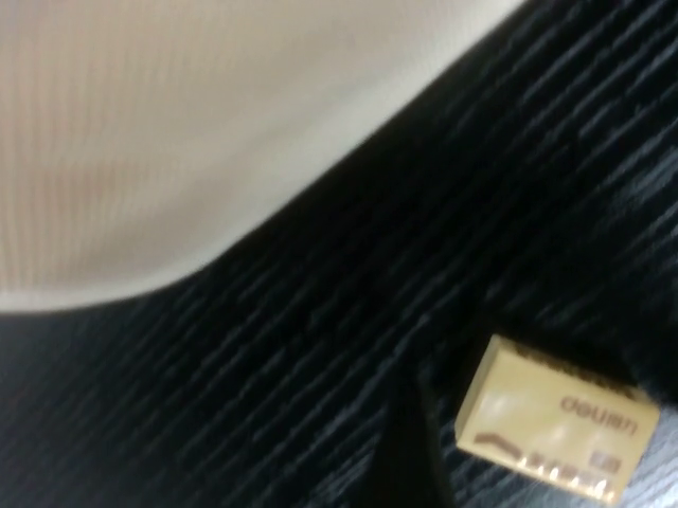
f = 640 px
Operator: What is the distance between the camera and the spot at pixel [459, 483]? A rough figure will do. Reply in plain English.
Robot: Around 14 cm.
Operator: Estimate the distance from the camera to the eraser at [555, 434]. A rough figure will do. Reply in plain English.
Robot: About 12 cm from the camera.
Operator: Depth comparison between the spot at pixel [620, 303] and the spot at pixel [81, 438]: which is farther? Reply in plain English.
Robot: It would be the spot at pixel [81, 438].
Operator: How far apart, point to point, are the spot at pixel [650, 468] and the spot at pixel [620, 303]? A rough figure will do. Reply in plain English.
Robot: Best guess: 3 cm.
Operator: Which sits in front relative to the camera, the spot at pixel [520, 372] or the spot at pixel [242, 467]? Reply in plain English.
Robot: Pretty sure it's the spot at pixel [520, 372].
Operator: Let me know the depth of the spot at pixel [310, 327]. A rough figure will do. Reply in plain English.
Robot: 14 cm from the camera.
